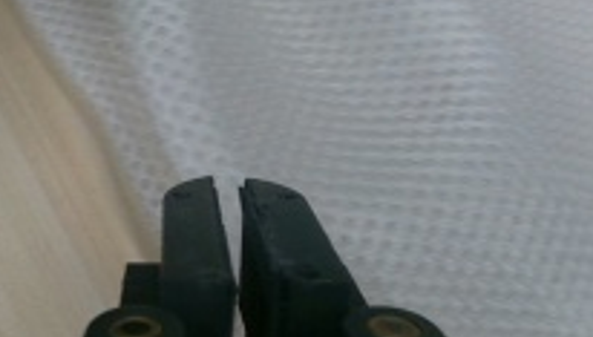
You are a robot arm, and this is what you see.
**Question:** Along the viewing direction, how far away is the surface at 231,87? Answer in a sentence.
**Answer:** Looking through the camera, the surface at 231,87 is about 161 mm away.

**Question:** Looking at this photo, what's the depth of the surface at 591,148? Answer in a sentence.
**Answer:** As far as I can tell, the surface at 591,148 is 172 mm from the camera.

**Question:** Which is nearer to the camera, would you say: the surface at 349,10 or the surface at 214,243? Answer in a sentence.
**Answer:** Between the surface at 349,10 and the surface at 214,243, the one more in the foreground is the surface at 214,243.

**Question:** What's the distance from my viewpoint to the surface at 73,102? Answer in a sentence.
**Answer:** The depth at the surface at 73,102 is 158 mm.

